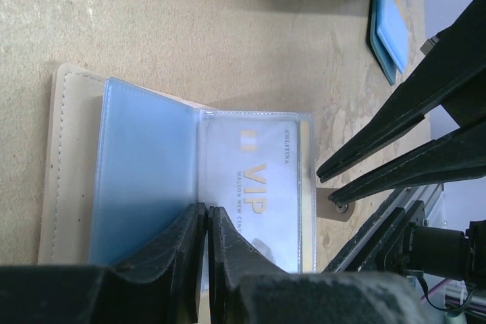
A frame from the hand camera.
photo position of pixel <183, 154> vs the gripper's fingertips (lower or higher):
higher
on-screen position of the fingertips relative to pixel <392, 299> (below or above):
above
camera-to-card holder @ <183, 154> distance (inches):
6
